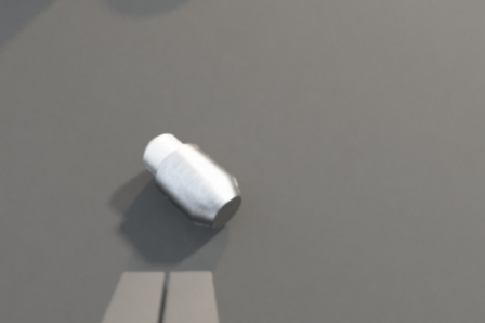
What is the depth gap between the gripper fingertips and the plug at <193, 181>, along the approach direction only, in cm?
7.4 centimeters.
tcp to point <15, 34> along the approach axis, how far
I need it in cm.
18.3 centimeters.
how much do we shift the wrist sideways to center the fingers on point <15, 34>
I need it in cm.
9.4 centimeters left.
